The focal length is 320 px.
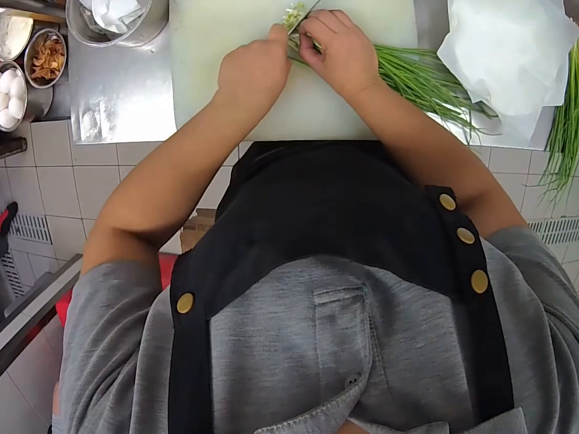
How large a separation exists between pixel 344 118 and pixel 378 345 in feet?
1.220

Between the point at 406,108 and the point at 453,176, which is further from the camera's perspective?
the point at 406,108

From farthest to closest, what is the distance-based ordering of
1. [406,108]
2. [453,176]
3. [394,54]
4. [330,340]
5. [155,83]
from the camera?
[155,83] → [394,54] → [406,108] → [453,176] → [330,340]

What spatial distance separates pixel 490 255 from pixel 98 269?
332mm

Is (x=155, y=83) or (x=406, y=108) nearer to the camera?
(x=406, y=108)

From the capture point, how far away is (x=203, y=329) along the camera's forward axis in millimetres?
191

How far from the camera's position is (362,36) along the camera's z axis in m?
0.370

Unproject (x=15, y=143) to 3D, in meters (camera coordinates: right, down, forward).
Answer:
(-1.513, -0.368, 1.253)

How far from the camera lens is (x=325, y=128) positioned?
1.552 feet

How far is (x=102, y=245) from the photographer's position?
0.281 meters

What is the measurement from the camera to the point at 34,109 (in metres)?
0.502

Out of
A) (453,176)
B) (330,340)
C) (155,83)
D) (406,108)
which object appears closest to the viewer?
(330,340)

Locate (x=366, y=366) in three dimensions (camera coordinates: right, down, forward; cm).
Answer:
(4.2, 7.9, 15.3)

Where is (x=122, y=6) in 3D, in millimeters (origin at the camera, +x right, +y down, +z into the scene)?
(-254, -321, 362)

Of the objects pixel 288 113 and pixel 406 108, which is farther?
pixel 288 113

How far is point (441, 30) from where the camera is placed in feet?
1.511

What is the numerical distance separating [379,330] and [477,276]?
76 millimetres

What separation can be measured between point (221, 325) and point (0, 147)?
5.896 ft

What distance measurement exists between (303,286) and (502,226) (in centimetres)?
21.7

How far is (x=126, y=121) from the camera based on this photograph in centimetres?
49.2

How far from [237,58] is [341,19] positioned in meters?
0.148

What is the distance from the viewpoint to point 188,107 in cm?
46.1

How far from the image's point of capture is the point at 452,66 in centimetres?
39.5
